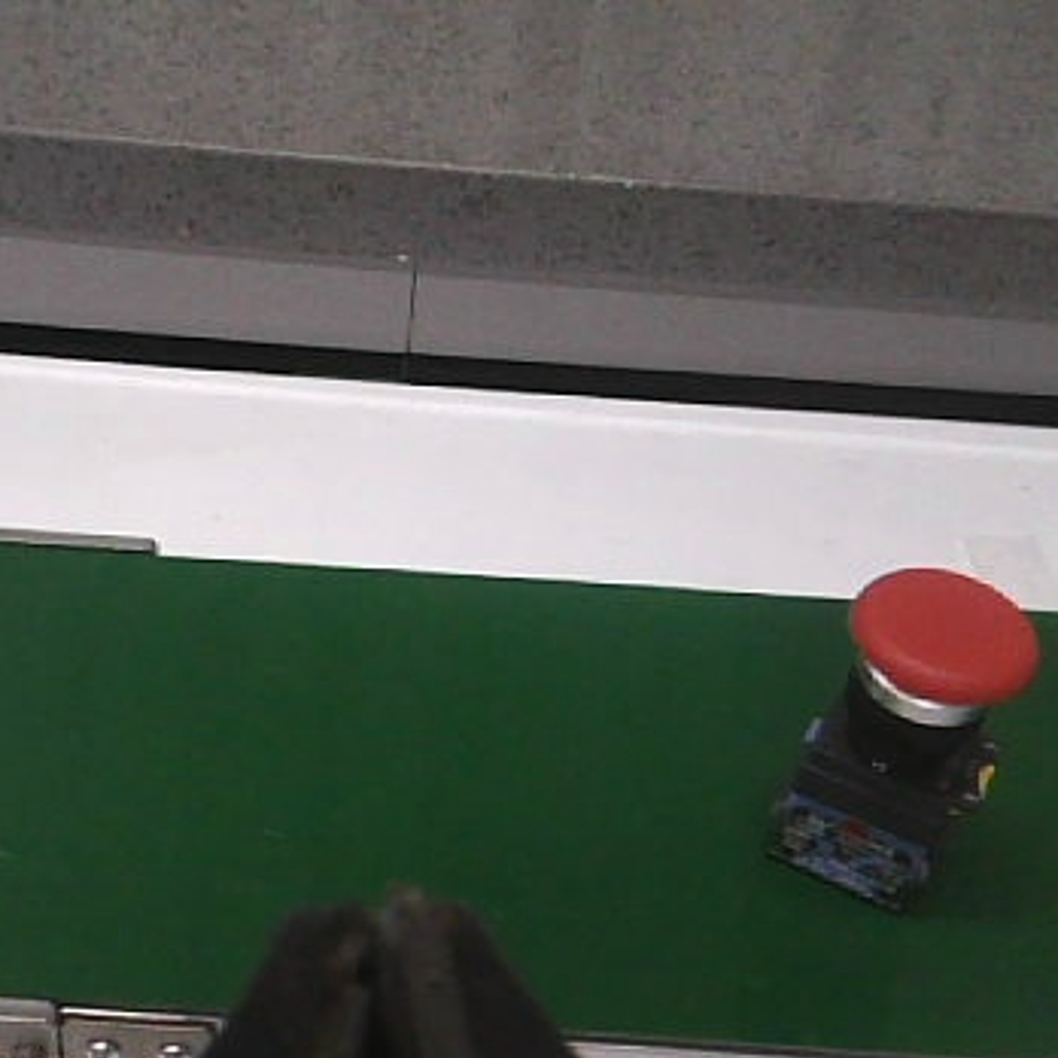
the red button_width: 37 mm
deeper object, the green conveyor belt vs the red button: the green conveyor belt
